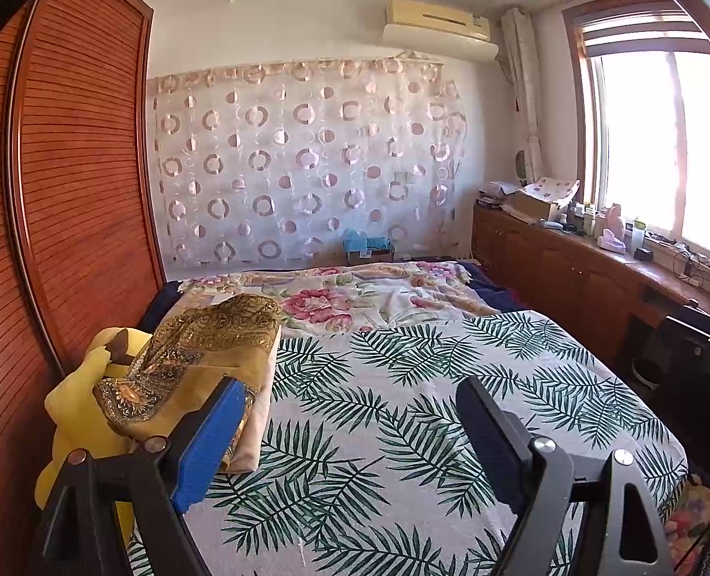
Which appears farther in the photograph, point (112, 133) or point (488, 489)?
point (112, 133)

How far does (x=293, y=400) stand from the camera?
360 millimetres

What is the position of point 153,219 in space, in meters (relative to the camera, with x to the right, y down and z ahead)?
(-0.830, -0.295, 1.057)

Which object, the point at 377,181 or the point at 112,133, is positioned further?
the point at 377,181

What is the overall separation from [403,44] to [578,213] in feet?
5.294

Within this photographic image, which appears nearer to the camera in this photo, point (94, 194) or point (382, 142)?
point (94, 194)

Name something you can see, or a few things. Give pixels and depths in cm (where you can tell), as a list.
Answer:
- yellow plush toy [77,407]
- floral quilt [357,301]: 119.8 cm
- bed [382,440]: 30.2 cm

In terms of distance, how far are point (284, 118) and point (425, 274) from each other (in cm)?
135.0

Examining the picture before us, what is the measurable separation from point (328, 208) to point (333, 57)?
109.7cm

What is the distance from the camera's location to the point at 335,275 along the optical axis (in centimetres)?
141.0

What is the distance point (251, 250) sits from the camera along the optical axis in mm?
2049

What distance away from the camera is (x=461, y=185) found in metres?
2.132

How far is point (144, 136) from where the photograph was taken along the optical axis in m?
0.918

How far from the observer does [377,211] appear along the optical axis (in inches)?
83.28

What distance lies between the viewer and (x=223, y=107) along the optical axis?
5.404ft

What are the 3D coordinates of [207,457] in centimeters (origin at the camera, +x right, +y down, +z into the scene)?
(-4.5, 5.1, 7.6)

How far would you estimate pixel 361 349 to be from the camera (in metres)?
0.461

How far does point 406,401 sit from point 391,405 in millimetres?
19
